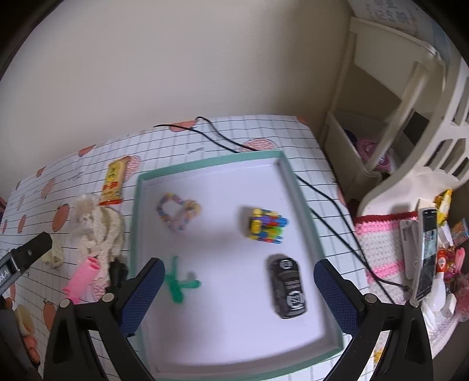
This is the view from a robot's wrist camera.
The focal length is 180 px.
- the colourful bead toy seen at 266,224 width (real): 40 mm
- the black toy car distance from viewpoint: 162 mm
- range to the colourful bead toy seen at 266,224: 200 mm
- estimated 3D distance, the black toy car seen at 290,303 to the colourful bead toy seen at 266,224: 92 mm
